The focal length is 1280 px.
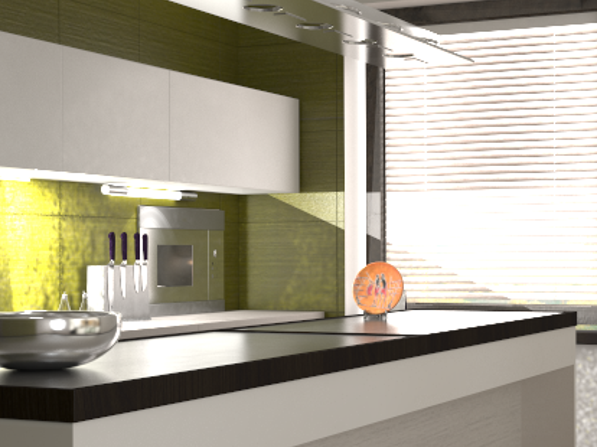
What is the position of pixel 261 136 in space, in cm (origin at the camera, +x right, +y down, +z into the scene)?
(-16, -38, 562)

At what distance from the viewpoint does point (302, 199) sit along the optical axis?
19.5 feet

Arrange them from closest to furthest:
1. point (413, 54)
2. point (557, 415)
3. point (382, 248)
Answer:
point (413, 54)
point (557, 415)
point (382, 248)

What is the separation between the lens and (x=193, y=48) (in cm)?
577

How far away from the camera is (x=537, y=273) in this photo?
5.59m

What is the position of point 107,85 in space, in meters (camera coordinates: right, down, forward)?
(-0.68, -0.49, 4.65)

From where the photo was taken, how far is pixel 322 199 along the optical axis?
19.3 ft

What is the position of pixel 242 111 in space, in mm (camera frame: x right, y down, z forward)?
(-233, -474, 5483)

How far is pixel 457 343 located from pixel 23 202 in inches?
75.0

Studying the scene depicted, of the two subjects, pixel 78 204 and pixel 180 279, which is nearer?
pixel 78 204

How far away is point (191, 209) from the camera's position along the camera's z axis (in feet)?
18.7

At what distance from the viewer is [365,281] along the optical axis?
4341mm

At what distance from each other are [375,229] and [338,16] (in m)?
2.56

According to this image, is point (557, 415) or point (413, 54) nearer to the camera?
point (413, 54)

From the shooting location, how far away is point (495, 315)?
4512 mm

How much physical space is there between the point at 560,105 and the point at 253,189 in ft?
4.57

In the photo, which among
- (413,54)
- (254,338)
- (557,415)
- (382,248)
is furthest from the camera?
(382,248)

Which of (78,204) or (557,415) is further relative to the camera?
(78,204)

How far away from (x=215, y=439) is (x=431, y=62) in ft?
6.95

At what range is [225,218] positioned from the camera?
599cm

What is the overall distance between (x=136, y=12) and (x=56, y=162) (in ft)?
3.96

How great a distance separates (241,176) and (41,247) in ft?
3.27

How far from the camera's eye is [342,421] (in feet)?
9.65
